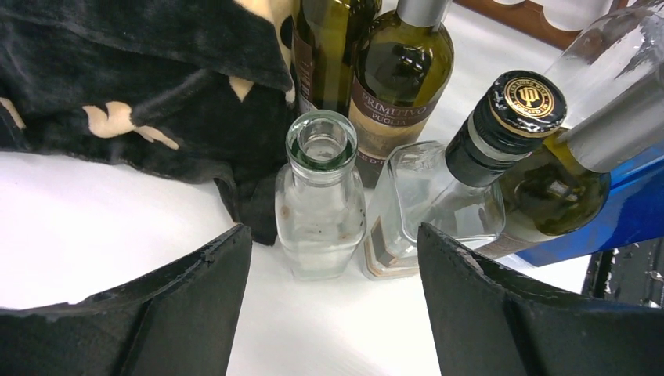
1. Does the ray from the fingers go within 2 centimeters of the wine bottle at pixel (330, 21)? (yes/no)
yes
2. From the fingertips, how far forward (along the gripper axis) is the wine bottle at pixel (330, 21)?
7.2 inches
